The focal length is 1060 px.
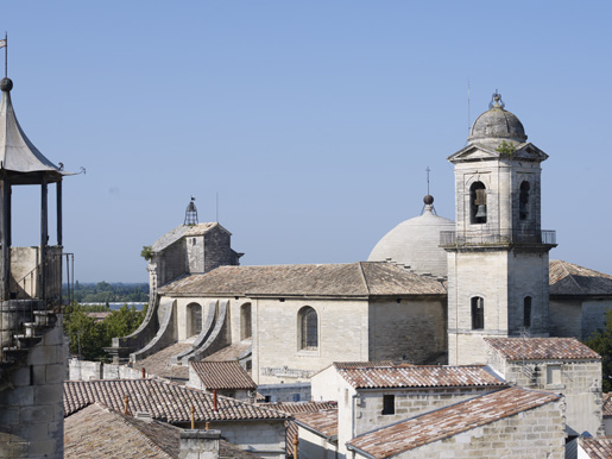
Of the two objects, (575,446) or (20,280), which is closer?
(20,280)

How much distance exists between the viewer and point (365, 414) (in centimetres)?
2552

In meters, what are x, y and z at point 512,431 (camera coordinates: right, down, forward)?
(4.46, 4.35, 22.83)

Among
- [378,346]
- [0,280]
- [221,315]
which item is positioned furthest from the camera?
[221,315]

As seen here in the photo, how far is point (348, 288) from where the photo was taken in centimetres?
4645

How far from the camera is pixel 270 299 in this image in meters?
50.2

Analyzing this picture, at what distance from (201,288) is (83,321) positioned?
13.6 m

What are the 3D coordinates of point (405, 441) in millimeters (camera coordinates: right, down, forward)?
(2183, 4639, 23101)

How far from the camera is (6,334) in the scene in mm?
12366

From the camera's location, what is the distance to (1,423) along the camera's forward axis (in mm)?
12320

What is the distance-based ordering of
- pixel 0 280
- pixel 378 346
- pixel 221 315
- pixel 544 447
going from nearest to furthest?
pixel 0 280 → pixel 544 447 → pixel 378 346 → pixel 221 315

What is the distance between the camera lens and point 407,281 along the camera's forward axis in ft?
156

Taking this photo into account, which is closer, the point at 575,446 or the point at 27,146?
the point at 27,146

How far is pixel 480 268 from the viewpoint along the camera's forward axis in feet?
144

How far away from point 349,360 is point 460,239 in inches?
282

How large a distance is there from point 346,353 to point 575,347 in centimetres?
1722

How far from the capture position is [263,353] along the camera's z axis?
50205 millimetres

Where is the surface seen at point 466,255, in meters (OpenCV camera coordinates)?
(6.69, 1.07, 44.31)

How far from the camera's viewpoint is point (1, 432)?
40.4ft

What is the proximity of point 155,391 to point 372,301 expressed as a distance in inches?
799

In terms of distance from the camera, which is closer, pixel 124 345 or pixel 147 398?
pixel 147 398

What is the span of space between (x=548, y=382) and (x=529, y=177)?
1683 cm

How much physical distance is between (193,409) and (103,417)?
2.45 metres
